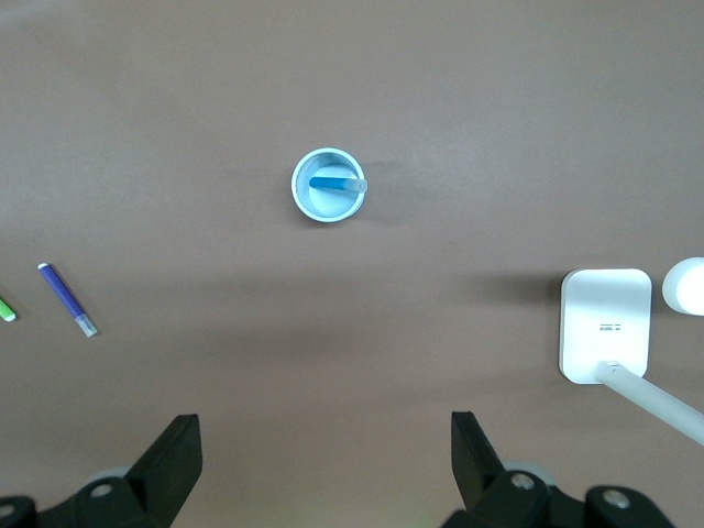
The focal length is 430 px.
Query: So how far away from us is point (x=92, y=347) in this picture? [millimetres]
Result: Approximately 669 mm.
Query: What's the straight distance from point (x=366, y=51) over to point (x=506, y=55)? [millimetres]
Result: Approximately 192 mm.
Query: Please determine how far apart point (x=364, y=430) and point (x=649, y=292) are. [millimetres]
Result: Approximately 462 mm.
Query: What's the distance to point (x=171, y=460) from the camera position? [millimetres]
Result: Approximately 125 mm.
Query: Please report the distance between the lens and point (x=129, y=189). [millimetres]
Result: Approximately 633 mm.
